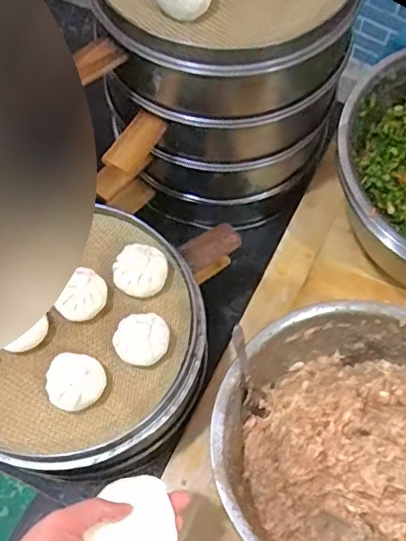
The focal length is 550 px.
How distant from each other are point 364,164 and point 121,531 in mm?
457

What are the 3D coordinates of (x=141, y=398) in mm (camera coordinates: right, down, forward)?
(-54, 112, 468)

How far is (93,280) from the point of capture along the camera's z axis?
1.623ft

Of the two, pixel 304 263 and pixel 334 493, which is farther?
pixel 304 263

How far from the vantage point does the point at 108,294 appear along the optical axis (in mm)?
520

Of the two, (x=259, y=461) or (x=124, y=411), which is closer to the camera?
(x=124, y=411)

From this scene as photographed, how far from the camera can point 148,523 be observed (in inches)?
15.19

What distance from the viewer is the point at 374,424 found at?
47.8cm

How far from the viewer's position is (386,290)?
0.631 meters

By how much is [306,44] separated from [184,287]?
9.18 inches

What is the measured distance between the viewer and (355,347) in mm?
550

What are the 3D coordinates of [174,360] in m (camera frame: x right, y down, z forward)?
(-0.025, 0.081, 0.488)

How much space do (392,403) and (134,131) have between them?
1.151ft

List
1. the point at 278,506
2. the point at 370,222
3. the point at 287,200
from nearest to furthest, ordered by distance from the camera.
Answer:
the point at 278,506
the point at 370,222
the point at 287,200

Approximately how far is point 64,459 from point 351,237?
16.37 inches

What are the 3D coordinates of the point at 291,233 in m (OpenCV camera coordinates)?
(0.104, -0.041, 0.657)

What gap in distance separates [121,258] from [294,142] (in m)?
0.233

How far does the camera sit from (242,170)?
0.602 metres

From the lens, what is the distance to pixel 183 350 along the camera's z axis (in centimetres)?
49.0

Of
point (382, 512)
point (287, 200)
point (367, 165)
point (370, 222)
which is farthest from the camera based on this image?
point (287, 200)

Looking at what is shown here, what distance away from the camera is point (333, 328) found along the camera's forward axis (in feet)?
1.731

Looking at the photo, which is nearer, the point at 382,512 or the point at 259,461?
the point at 382,512

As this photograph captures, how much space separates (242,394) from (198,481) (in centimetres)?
10.5
